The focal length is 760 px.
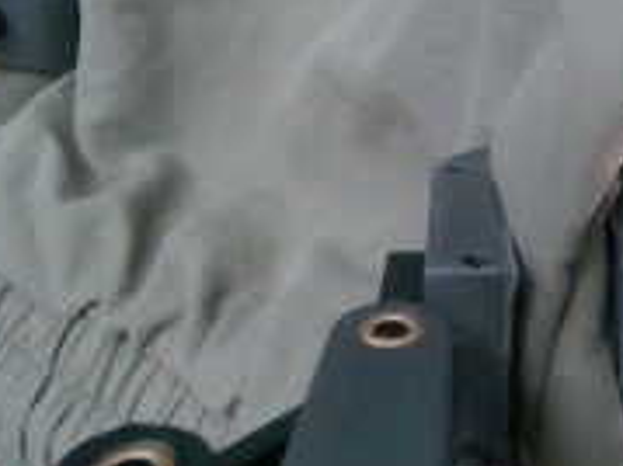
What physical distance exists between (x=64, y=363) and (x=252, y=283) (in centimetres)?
5.3

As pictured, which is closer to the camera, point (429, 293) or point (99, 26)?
point (429, 293)

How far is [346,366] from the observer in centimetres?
6.8

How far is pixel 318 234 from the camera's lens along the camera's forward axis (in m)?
0.171

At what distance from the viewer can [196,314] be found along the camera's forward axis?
0.183 m

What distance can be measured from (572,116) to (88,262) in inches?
5.59

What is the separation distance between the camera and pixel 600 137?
0.081m

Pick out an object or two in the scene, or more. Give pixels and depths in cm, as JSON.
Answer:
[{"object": "fabric", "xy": [391, 57], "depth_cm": 14.2}]

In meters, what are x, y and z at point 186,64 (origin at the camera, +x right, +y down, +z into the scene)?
(-0.030, -0.042, 0.192)

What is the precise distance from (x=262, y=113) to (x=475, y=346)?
4.45 inches

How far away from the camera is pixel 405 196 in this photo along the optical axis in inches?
6.06

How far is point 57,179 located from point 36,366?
0.047 metres

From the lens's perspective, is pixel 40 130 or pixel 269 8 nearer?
pixel 269 8

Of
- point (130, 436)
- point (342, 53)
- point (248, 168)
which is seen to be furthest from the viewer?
point (248, 168)

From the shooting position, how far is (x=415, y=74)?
5.40 inches

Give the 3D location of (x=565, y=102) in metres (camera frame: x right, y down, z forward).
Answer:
(0.030, -0.015, 0.084)

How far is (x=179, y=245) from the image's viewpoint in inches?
7.48

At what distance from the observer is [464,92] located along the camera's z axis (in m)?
0.128
